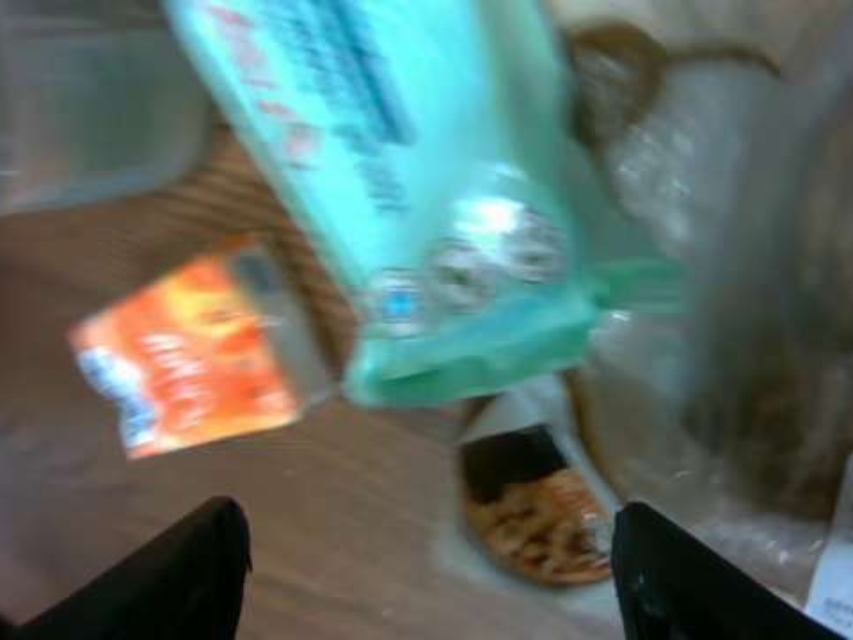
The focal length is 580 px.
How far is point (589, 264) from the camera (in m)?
0.10
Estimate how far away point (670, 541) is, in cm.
7.6
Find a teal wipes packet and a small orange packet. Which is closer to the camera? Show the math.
Teal wipes packet: pixel (397, 98), depth ≈ 10.1 cm
Small orange packet: pixel (196, 354), depth ≈ 15.6 cm
Comparison: 10.1 < 15.6
Answer: teal wipes packet
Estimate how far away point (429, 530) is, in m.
0.17
